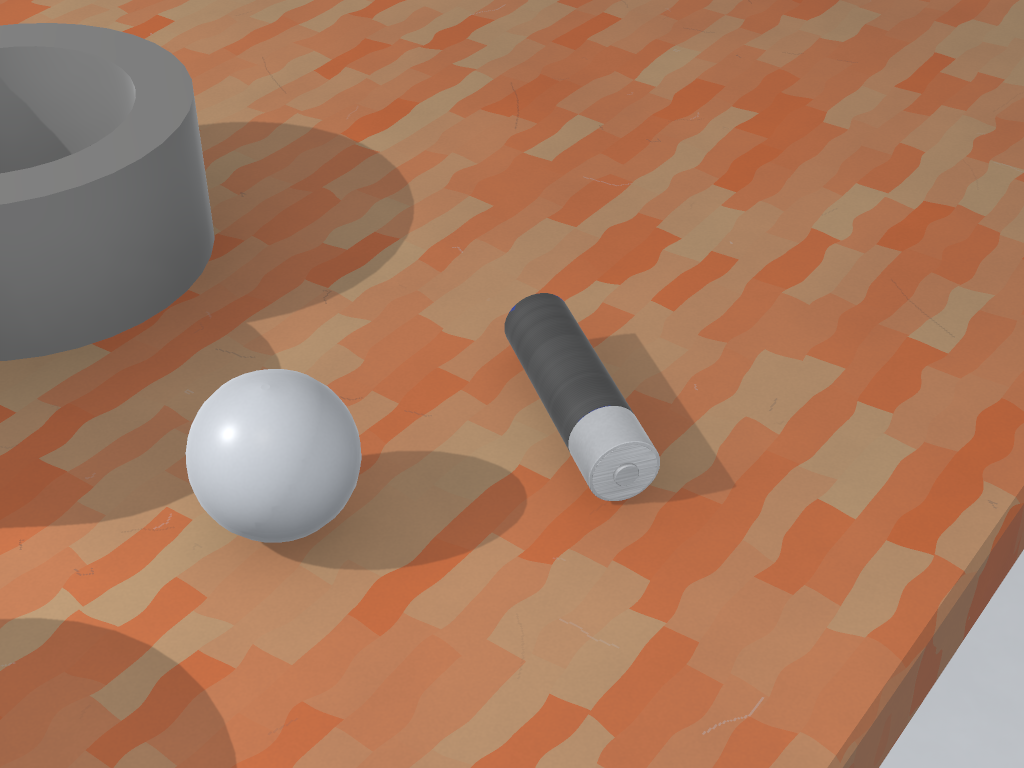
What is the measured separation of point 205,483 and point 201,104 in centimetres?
22.8

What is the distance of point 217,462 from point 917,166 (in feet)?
0.872

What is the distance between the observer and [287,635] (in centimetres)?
34.0

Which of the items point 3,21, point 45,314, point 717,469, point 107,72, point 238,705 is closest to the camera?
point 238,705

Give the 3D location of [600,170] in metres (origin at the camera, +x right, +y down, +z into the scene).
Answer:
(0.028, -0.068, 0.498)

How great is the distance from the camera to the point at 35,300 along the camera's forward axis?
1.345 ft

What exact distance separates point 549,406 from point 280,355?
8.1 cm

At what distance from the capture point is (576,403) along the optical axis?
37.7 cm

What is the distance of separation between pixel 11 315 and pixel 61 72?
0.093 m

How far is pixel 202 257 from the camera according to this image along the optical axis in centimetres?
45.1

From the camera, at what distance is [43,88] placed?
470 mm

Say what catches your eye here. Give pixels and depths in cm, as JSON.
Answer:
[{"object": "ball", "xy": [273, 455], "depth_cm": 33.7}]

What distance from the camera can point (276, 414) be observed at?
340 millimetres

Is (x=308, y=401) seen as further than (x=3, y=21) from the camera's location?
No

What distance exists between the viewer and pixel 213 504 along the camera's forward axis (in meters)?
0.345

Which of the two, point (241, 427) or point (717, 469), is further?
point (717, 469)

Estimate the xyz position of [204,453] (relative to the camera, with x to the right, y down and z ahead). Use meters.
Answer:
(-0.068, 0.015, 0.342)

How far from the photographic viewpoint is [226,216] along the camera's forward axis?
0.477m
